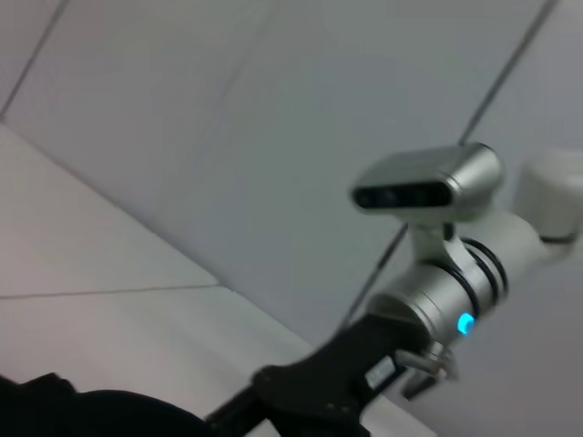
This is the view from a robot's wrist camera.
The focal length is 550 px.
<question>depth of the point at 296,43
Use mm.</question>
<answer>Estimated at 860 millimeters.</answer>
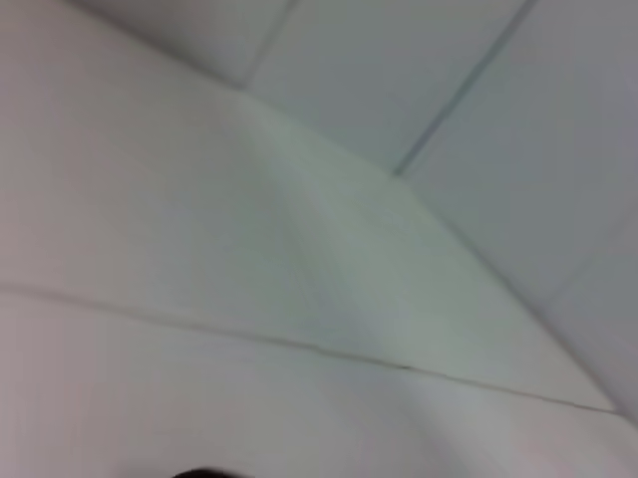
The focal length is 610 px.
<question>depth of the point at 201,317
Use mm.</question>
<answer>Estimated at 361 millimeters.</answer>
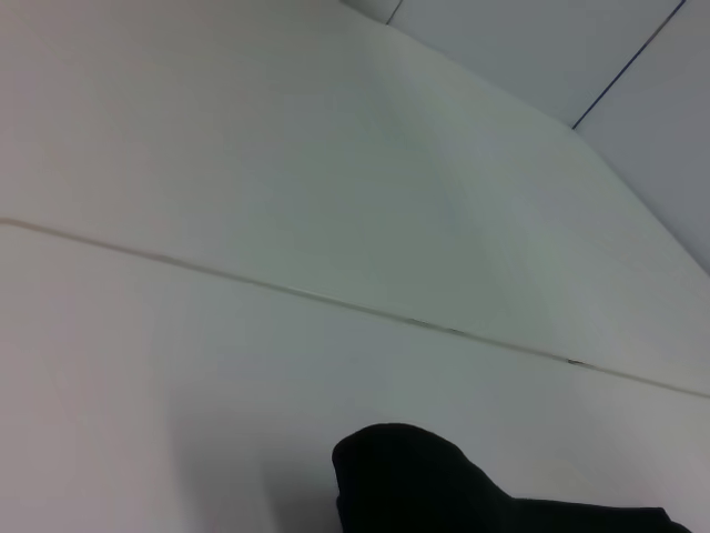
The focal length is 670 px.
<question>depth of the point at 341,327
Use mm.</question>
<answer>Estimated at 319 millimeters.</answer>
